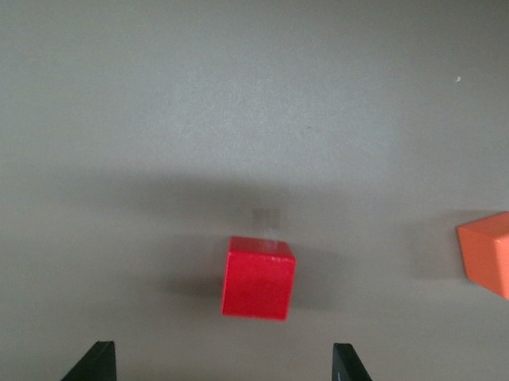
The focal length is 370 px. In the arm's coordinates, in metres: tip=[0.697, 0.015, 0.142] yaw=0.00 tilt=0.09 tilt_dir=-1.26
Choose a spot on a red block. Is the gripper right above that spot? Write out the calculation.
Red block: at (261, 265)
Going straight down, the gripper lands at: (229, 279)
Offset right in the picture: about 0.021 m
Offset up in the picture: about 0.009 m
Picture right, in the arm's axes = (cos(yaw), sin(yaw)) = (cos(0.00), sin(0.00)) = (1.000, 0.000)
Picture up, in the arm's axes = (-sin(yaw), cos(yaw)) = (0.000, 1.000)
Move = offset right * picture right + offset up * picture up = 0.021 * (1.000, 0.000) + 0.009 * (0.000, 1.000) = (0.021, 0.009) m
New position = tip + move = (0.697, 0.015) + (0.021, 0.009) = (0.718, 0.024) m
Length of the move = sqrt(0.021^2 + 0.009^2) = 0.023 m
Lined up (within 0.02 m)? 0.023 >= 0.02, so no
